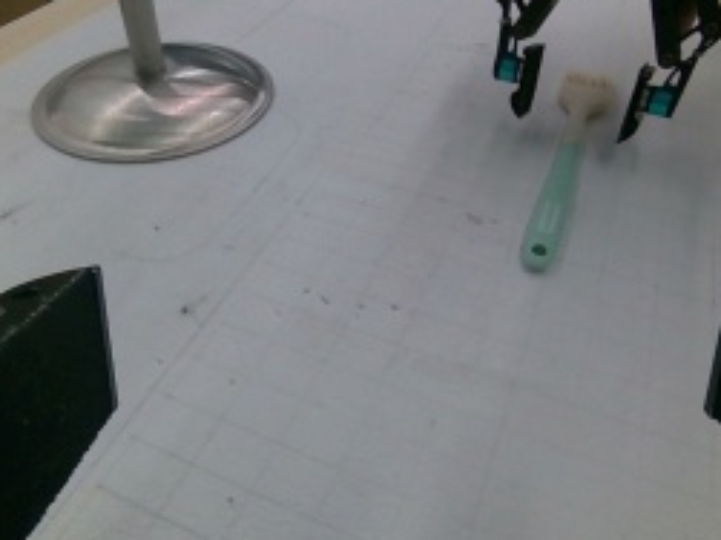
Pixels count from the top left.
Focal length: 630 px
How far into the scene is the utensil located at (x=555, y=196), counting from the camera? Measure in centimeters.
32.6 cm
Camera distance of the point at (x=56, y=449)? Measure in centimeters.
8.0 cm
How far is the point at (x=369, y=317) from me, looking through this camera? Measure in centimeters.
26.5 cm
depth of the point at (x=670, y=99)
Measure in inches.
13.5 in
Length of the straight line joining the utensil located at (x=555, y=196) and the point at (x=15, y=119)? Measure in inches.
12.5 in
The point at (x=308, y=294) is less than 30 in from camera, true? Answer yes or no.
yes
